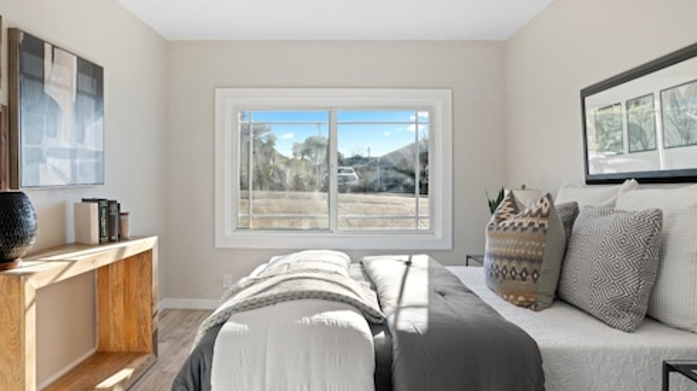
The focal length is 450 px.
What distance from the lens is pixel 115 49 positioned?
3232 millimetres

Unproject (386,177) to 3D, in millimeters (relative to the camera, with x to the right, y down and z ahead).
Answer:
(358, -180, 4372)

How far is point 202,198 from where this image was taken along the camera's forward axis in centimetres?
421

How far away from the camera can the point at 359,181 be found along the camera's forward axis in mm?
4352

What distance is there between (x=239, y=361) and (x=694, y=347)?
156cm

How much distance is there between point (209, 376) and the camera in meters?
1.52

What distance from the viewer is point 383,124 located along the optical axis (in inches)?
171

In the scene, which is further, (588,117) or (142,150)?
(142,150)

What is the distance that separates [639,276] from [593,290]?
172 millimetres

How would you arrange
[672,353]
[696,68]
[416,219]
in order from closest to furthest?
[672,353]
[696,68]
[416,219]

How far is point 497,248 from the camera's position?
7.12ft

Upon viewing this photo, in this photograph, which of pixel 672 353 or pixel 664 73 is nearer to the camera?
pixel 672 353

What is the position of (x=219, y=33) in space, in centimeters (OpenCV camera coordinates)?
(-114, -144, 396)

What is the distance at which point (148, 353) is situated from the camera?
2.91 metres

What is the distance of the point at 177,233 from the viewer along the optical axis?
4.21 meters

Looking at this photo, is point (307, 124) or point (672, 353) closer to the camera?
point (672, 353)

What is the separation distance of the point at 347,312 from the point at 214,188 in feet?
9.50

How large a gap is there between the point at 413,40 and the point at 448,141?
979mm

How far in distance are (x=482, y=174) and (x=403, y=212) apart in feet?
2.69

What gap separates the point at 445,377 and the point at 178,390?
890mm

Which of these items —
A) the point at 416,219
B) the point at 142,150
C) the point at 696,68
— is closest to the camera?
the point at 696,68

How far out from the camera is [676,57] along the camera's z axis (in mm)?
2160

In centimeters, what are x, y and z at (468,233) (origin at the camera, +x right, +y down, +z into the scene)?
(111, 35, 426)
